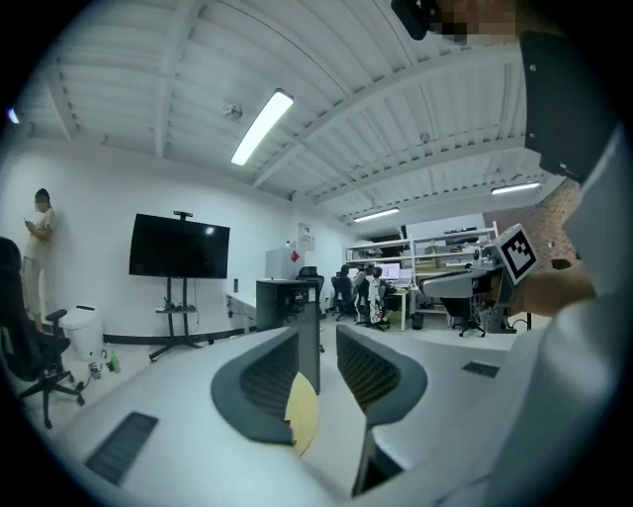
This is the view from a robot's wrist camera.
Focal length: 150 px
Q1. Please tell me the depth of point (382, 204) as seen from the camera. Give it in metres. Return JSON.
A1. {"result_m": 6.11}

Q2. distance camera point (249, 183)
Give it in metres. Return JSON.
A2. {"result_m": 4.20}

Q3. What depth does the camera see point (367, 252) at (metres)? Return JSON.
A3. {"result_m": 7.26}

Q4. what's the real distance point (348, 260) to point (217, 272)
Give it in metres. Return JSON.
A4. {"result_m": 5.81}

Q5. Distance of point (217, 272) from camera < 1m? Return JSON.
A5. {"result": false}

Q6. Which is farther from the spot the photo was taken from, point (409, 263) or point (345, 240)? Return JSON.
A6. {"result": "point (345, 240)"}

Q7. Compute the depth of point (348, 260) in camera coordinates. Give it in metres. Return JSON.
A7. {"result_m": 7.31}

